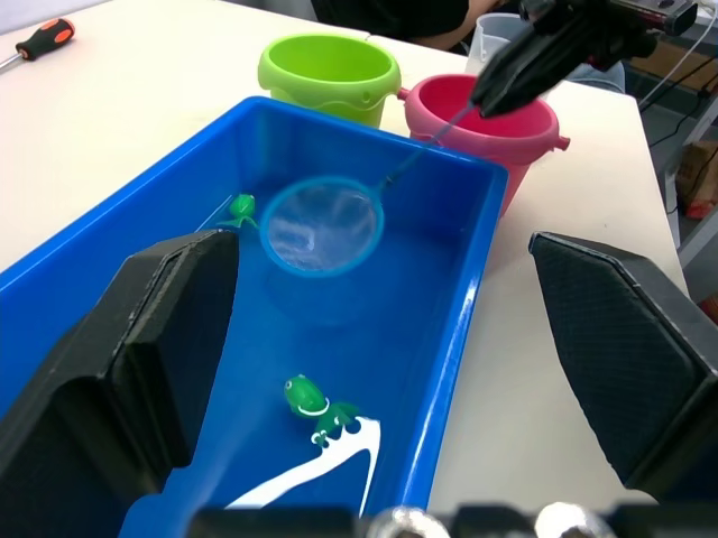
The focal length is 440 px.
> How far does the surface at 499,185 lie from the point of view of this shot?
232 mm or so.
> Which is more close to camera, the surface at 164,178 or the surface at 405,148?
Pretty sure it's the surface at 164,178.
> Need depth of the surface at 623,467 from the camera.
Estimated at 68 mm.
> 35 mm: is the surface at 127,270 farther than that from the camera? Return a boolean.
true
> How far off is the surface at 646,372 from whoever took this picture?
62 mm from the camera.
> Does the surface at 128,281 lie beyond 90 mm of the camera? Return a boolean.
false
